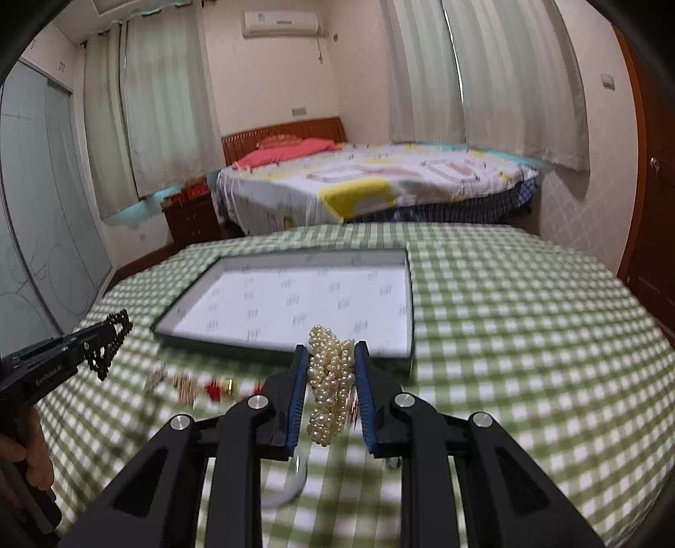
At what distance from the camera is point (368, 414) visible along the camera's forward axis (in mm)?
75

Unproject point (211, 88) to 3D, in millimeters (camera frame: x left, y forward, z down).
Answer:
(1088, 1664, -1862)

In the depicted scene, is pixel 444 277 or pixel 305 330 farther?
pixel 444 277

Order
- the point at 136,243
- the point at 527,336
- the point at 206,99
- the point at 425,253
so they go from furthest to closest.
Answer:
the point at 136,243 > the point at 206,99 > the point at 425,253 > the point at 527,336

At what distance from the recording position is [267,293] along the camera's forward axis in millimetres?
380

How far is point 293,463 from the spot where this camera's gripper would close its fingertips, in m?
0.11

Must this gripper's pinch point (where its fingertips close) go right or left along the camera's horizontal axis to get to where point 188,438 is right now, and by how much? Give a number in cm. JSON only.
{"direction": "left", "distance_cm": 4.1}

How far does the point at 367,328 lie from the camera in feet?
0.94

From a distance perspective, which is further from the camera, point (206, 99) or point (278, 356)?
point (206, 99)

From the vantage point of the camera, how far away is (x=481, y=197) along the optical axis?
0.89 metres

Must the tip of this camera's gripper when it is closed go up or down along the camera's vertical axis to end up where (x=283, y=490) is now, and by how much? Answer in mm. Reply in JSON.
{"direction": "down", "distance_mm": 113}

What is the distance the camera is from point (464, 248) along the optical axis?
40.3 centimetres

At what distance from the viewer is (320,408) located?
0.364ft

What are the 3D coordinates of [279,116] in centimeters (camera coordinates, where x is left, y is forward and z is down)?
(52.1, 226.3, -182.3)

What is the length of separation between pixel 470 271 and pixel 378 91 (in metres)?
2.41

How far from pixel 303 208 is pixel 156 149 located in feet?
6.87

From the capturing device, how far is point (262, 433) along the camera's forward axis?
0.07 meters

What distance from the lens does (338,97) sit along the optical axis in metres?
2.36

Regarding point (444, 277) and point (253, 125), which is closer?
point (444, 277)

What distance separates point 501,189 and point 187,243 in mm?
2326

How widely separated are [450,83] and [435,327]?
185.3 cm

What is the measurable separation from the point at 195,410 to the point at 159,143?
250.4cm

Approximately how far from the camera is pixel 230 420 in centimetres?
6.5

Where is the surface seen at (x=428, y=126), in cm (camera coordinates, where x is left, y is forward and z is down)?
(-75.0, 156.1, -122.9)

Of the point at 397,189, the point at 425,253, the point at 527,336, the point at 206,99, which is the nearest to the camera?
the point at 527,336

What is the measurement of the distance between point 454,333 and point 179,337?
0.32m

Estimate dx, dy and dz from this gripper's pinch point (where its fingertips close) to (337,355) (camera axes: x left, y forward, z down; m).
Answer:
(-0.003, 0.001, -0.002)
